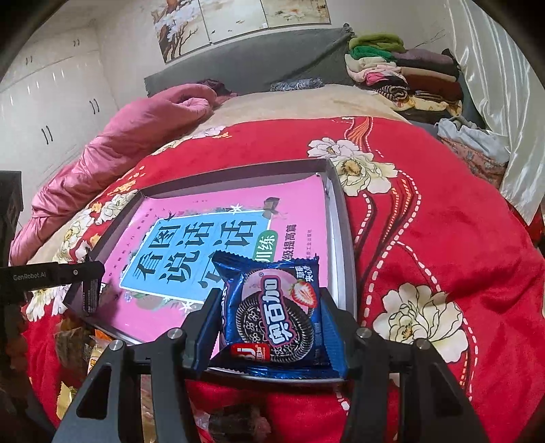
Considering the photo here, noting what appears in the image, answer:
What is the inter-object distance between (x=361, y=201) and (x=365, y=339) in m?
0.165

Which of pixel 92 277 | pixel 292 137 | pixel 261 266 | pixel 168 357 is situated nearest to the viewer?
pixel 168 357

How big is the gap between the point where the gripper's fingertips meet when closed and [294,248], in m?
0.062

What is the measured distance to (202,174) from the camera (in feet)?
0.891

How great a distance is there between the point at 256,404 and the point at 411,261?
14.8 cm

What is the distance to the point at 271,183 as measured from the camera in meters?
0.256

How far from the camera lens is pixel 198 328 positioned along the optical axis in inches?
3.10

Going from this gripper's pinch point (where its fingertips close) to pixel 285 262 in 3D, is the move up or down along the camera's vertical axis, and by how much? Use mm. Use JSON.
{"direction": "up", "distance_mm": 23}

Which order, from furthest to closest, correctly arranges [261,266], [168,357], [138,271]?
[138,271] > [261,266] > [168,357]

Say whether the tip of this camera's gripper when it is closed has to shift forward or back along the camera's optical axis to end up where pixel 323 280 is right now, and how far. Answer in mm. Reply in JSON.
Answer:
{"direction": "forward", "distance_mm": 22}

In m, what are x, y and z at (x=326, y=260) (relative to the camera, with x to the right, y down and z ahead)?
(0.045, 0.018, 0.162)

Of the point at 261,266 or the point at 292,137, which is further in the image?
the point at 292,137

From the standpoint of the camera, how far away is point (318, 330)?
96 mm

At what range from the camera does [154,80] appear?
1564mm

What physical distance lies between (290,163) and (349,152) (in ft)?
0.474

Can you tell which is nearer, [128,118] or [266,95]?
[128,118]

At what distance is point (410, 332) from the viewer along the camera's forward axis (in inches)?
4.72

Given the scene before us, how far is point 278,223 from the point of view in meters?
0.208

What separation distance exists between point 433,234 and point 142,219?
0.364 meters

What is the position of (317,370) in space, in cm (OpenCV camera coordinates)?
(2.4, 6.8, 9.0)

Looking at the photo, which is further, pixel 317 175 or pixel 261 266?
pixel 317 175

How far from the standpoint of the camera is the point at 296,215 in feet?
0.683

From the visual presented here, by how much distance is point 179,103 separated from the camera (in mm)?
926

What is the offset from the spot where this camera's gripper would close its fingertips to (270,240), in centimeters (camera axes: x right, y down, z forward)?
(-0.1, -3.4, 6.4)

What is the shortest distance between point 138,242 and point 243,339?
0.742 ft

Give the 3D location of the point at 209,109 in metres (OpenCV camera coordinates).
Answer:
(-0.333, -0.706, 0.954)

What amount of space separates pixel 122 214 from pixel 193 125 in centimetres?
75.6
